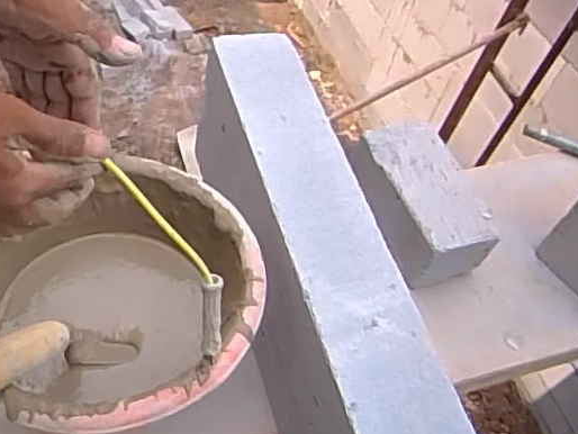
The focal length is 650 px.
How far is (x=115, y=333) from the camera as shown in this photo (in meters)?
0.629

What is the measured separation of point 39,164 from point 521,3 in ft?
5.300

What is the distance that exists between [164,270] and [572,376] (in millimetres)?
2244

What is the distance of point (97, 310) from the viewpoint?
638 mm

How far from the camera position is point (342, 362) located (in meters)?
0.551

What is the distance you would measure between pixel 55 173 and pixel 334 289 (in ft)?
0.977

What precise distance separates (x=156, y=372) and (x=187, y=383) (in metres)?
0.103

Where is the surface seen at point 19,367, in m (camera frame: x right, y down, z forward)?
(-0.206, 0.115, 0.469)

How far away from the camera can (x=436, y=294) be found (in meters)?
0.875

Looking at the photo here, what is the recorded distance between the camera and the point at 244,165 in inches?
27.71

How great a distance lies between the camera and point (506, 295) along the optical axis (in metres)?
0.896

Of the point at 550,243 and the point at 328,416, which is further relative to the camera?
the point at 550,243

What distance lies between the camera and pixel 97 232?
68.5 centimetres

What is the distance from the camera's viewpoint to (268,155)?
68.6 cm

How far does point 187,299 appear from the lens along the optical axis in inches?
25.73

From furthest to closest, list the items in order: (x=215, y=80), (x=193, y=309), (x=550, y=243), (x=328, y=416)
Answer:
1. (x=550, y=243)
2. (x=215, y=80)
3. (x=193, y=309)
4. (x=328, y=416)

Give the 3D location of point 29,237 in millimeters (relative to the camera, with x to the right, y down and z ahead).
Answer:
(-268, 22, 642)

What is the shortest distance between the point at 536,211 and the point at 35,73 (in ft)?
2.392

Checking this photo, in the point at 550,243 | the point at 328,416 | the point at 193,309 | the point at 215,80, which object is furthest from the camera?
the point at 550,243

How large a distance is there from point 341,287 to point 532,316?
0.391 meters

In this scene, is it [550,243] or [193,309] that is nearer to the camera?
[193,309]

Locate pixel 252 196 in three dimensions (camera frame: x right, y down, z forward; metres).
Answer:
(-0.041, -0.020, 0.679)
